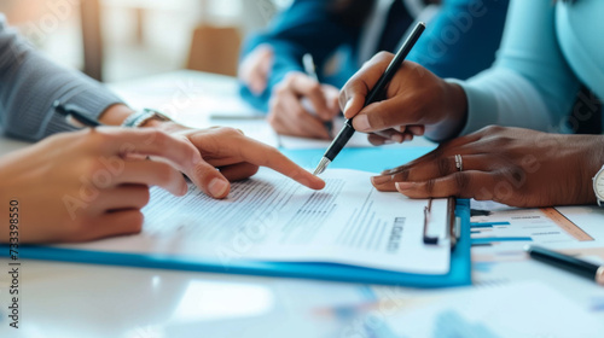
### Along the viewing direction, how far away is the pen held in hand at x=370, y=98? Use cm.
55.1 cm

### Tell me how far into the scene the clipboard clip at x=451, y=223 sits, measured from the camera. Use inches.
17.7 in

